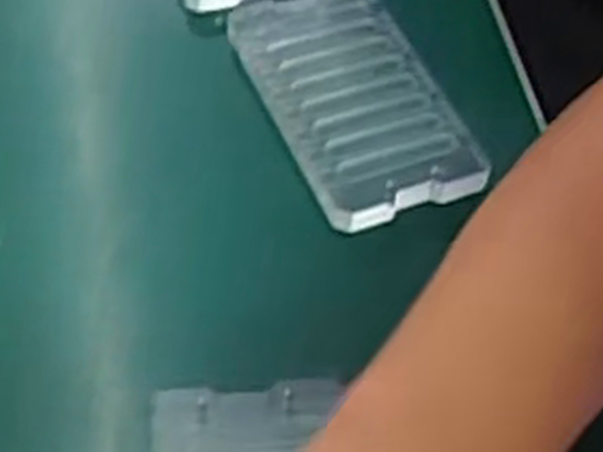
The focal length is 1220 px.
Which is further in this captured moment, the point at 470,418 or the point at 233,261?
the point at 233,261

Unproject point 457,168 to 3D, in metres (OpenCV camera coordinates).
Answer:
(0.063, -0.023, 0.490)

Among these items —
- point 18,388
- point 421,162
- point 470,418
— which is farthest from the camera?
point 421,162

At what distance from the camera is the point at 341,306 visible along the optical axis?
0.460 m

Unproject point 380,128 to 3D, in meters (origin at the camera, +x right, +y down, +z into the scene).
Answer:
(0.032, -0.041, 0.504)

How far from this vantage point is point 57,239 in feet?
1.559

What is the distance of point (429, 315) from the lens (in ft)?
1.171

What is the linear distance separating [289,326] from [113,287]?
0.070 m

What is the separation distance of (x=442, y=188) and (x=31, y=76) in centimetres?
18.5

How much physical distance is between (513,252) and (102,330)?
0.530ft

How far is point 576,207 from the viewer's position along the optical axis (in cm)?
38.7

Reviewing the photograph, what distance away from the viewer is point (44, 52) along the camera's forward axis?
1.757 ft

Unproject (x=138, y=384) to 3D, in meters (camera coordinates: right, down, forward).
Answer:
(-0.058, 0.056, 0.433)

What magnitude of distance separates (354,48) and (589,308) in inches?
7.85

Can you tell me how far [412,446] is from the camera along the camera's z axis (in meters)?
0.327

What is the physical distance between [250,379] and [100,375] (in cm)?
5.6

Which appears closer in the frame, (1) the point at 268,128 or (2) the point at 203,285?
(2) the point at 203,285

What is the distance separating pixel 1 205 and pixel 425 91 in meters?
0.182

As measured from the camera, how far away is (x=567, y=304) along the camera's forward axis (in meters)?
0.371

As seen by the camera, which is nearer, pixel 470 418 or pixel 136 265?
pixel 470 418

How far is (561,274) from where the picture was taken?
37.3cm

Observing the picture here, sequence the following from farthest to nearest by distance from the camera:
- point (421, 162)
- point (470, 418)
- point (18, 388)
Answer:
1. point (421, 162)
2. point (18, 388)
3. point (470, 418)

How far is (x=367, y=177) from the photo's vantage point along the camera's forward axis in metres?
0.487
